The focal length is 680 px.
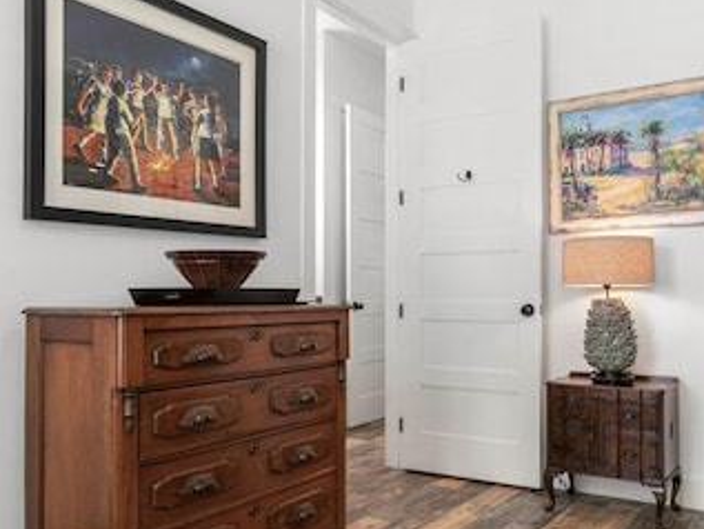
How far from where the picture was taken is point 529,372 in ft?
11.4

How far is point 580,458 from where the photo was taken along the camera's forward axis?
119 inches

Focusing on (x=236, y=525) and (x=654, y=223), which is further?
(x=654, y=223)

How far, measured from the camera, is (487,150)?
3.69m

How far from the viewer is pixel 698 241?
10.3 ft

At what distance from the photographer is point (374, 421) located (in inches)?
211

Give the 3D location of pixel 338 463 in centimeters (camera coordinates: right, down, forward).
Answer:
(-5, 76, 255)

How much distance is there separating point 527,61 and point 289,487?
250 centimetres

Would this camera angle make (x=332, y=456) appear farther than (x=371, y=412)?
No

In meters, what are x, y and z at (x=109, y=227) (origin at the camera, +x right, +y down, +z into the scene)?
(-0.80, -0.12, 2.31)

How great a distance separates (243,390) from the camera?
2.14 m

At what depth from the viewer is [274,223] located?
9.76 feet

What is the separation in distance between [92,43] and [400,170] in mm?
2056

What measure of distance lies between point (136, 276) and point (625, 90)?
2501mm

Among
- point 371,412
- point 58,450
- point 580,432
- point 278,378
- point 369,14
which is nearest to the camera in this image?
point 58,450

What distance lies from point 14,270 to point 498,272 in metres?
2.36

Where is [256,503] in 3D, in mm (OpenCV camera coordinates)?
(-306, 779, 2180)

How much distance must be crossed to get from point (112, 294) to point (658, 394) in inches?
89.0

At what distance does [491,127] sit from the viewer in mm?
3677

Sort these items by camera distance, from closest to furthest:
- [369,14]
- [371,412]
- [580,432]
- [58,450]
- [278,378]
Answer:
[58,450] → [278,378] → [580,432] → [369,14] → [371,412]

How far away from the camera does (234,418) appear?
6.88 feet

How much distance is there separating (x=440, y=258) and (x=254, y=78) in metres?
1.50
